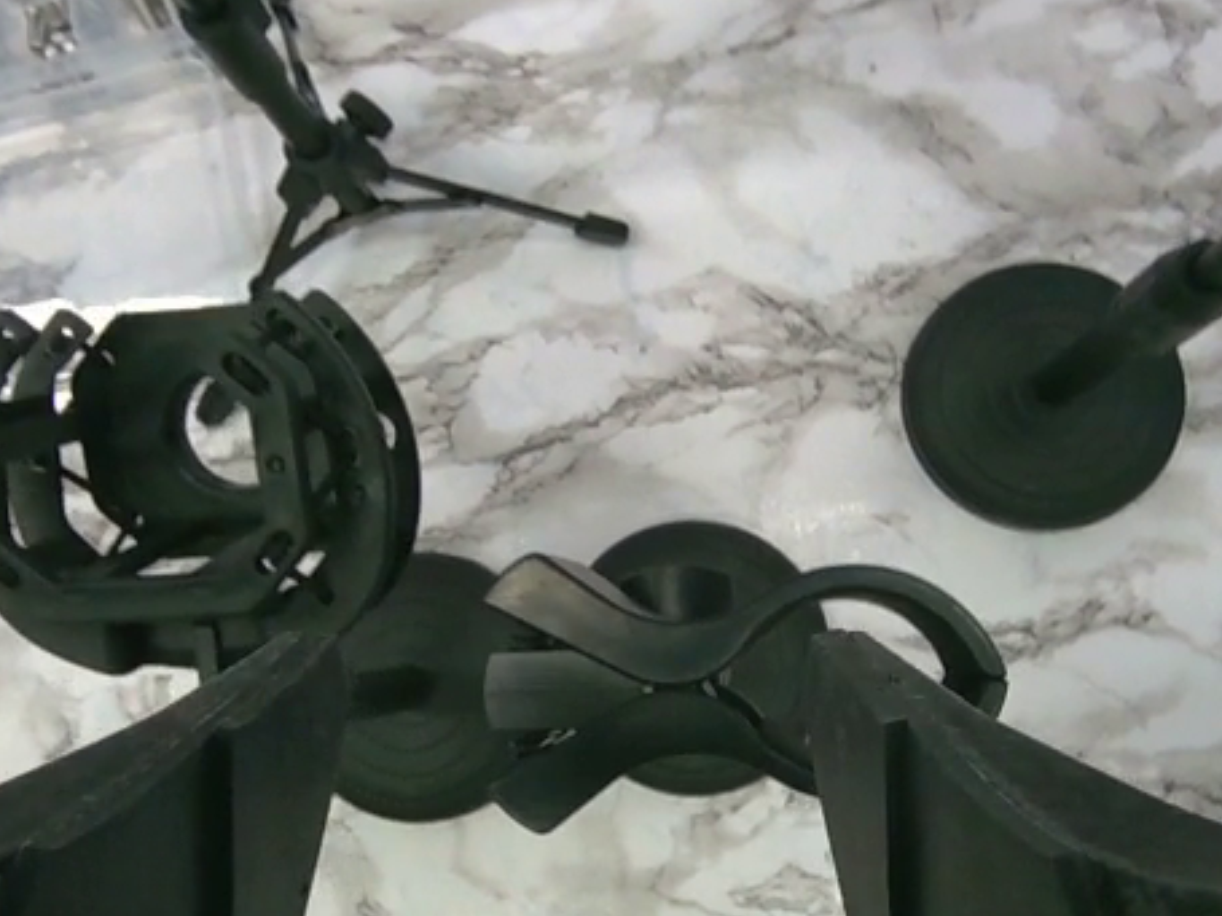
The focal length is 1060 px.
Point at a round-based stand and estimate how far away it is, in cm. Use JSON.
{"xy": [1029, 466], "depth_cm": 41.3}
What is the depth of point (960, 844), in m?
0.089
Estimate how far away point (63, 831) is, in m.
0.079
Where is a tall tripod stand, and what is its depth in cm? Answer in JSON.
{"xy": [229, 4], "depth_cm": 30.9}
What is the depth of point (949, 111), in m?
0.447
